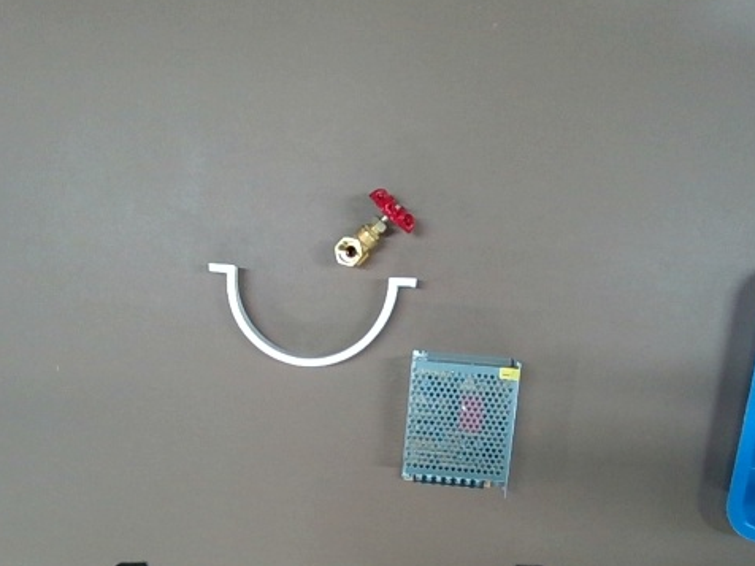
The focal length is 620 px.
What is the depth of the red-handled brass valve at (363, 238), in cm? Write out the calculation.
Actual size ≈ 7.6 cm
Edges: (339, 263), (399, 204)
Size in pixels = √((399 − 339)² + (263 − 204)²) = 84 px
Depth = focal length × actual size ÷ size in pixels = 620 × 7.6 ÷ 84 = 56.1 cm
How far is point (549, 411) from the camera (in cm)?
60.6
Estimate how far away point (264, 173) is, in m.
0.591
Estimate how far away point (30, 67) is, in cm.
58.8
